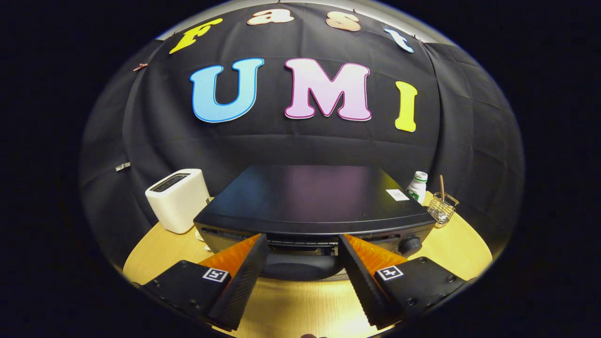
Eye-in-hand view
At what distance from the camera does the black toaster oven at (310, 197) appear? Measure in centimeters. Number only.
21.2
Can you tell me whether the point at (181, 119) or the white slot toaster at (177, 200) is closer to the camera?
white slot toaster at (177, 200)
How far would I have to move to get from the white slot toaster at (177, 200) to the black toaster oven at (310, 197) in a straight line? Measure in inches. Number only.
13.8
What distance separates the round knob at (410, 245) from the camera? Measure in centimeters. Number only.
14.5
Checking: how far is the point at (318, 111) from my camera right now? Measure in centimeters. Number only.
55.3
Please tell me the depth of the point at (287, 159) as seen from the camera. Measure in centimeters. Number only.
60.8
